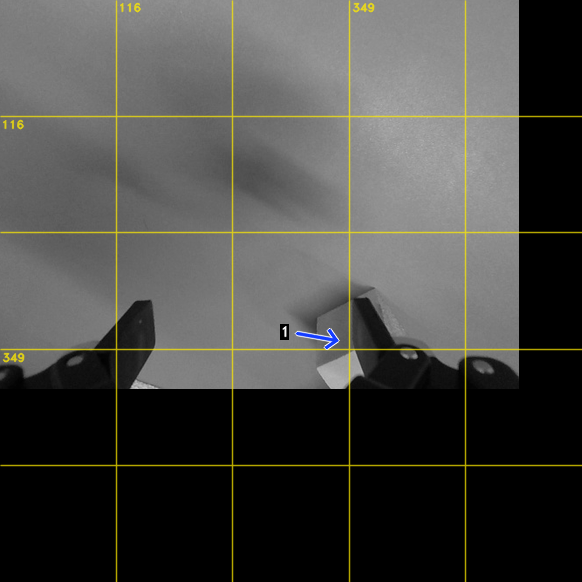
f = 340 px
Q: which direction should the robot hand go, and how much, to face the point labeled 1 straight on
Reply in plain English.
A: I'd say 5.8 centimeters right and 7.2 centimeters down.
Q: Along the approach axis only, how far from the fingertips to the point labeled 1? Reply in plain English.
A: That'd be 8.4 centimeters.
